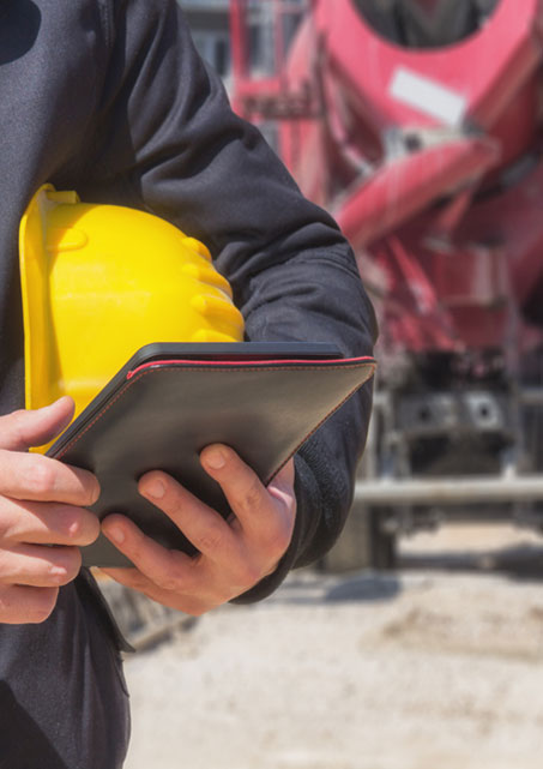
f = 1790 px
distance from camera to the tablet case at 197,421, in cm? 115 centimeters
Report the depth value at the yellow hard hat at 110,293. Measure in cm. 130 centimeters
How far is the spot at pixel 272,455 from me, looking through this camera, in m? 1.20 meters
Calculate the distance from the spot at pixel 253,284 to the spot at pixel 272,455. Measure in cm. 27 centimeters
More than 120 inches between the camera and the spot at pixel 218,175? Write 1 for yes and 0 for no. 0
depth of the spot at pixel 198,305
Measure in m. 1.33 meters
